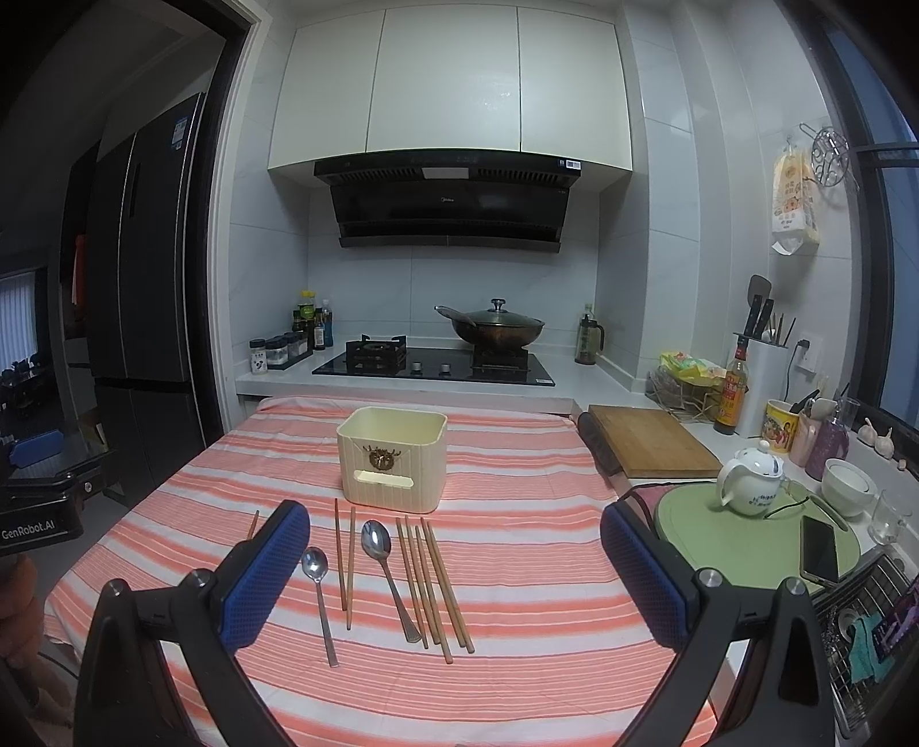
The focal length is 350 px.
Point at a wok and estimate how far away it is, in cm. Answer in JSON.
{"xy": [495, 328], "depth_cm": 104.6}
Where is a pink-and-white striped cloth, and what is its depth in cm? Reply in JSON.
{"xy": [566, 662], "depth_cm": 27.7}
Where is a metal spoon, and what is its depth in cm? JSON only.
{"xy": [374, 538], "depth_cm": 44.4}
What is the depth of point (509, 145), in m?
0.89
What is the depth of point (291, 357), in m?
1.16
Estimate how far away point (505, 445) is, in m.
0.76
